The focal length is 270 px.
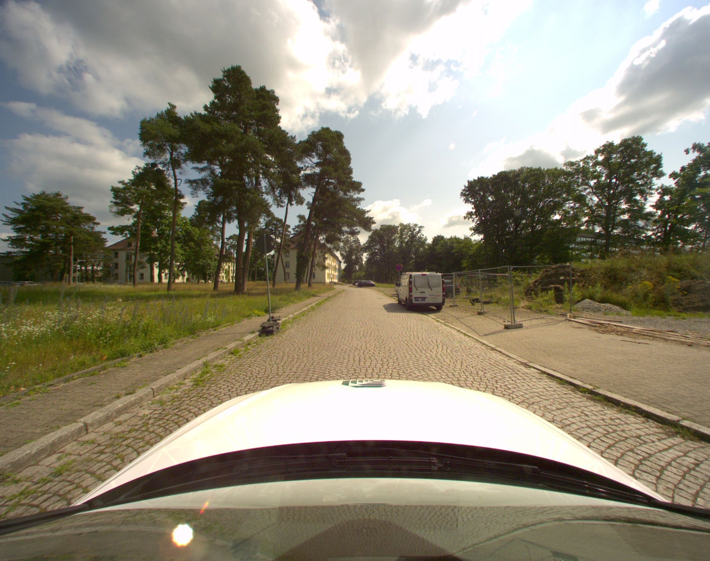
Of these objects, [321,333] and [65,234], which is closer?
[321,333]

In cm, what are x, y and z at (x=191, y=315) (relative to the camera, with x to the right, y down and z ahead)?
(-436, 95, 689)

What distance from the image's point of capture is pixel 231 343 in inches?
241

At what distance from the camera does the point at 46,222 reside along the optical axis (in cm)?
3736

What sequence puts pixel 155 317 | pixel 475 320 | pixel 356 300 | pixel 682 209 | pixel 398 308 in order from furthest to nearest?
pixel 682 209
pixel 356 300
pixel 398 308
pixel 475 320
pixel 155 317

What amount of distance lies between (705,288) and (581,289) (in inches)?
177

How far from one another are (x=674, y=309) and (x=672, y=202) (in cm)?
4943

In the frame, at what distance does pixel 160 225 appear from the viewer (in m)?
50.1

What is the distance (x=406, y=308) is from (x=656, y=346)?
31.2ft

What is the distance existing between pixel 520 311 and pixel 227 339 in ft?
38.8

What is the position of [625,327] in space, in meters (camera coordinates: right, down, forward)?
(7.54, 1.36, 7.53)

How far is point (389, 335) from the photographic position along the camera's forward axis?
22.9 feet

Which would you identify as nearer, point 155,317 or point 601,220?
point 155,317

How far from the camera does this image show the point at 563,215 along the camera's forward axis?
2436 inches

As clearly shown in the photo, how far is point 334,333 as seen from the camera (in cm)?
738

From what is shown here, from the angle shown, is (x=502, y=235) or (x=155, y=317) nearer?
(x=155, y=317)

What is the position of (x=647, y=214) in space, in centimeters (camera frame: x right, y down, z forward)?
(4464, -993, 4125)

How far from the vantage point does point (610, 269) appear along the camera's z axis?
14431mm

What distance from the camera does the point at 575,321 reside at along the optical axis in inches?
355

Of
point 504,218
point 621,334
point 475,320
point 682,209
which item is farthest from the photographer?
point 504,218

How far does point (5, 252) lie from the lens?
54265 millimetres

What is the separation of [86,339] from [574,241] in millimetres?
75044

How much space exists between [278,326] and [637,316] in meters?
12.8
